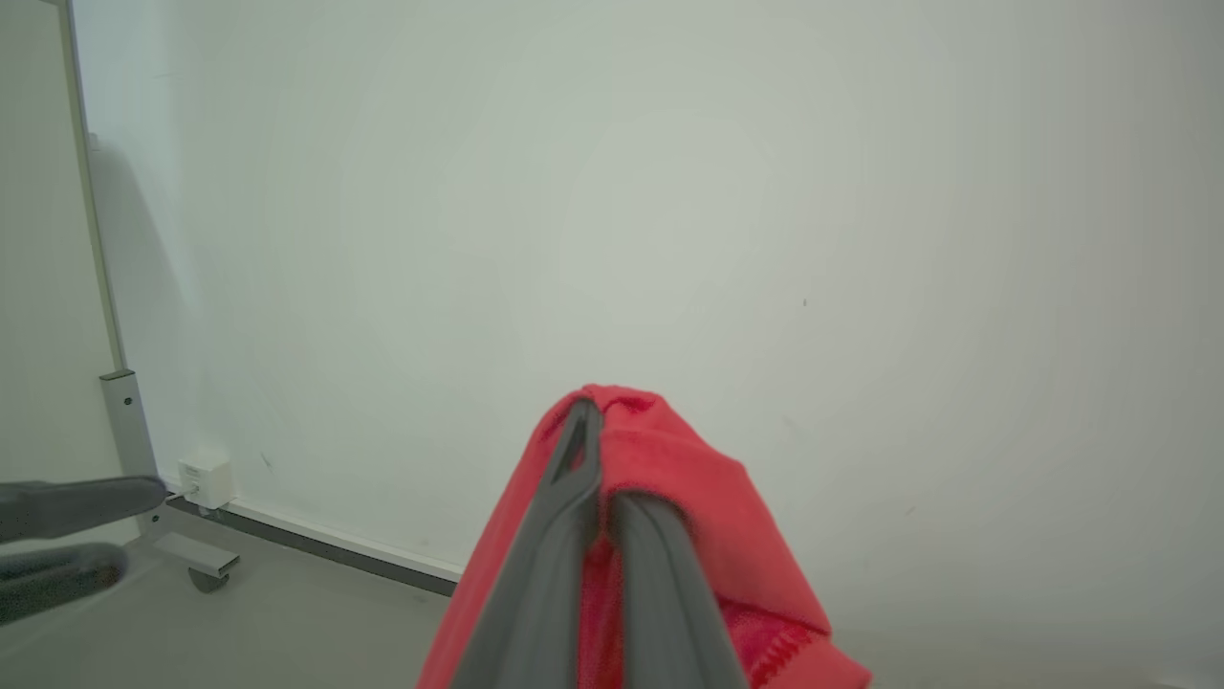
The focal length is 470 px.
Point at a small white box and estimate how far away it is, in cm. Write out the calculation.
Pixel: (205, 478)
Edges: (202, 451), (209, 509)
Span in the image = √((209 - 202)² + (509 - 451)²) = 58 px
Physical span ≈ 11.3 cm
Depth = focal length · physical span / span in the image = 470 · 11.3 / 58 = 91.6 cm
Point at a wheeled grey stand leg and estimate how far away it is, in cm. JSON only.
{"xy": [190, 561], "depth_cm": 76.3}
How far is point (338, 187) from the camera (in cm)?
67.7
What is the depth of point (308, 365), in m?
0.782
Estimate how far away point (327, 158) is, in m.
0.669
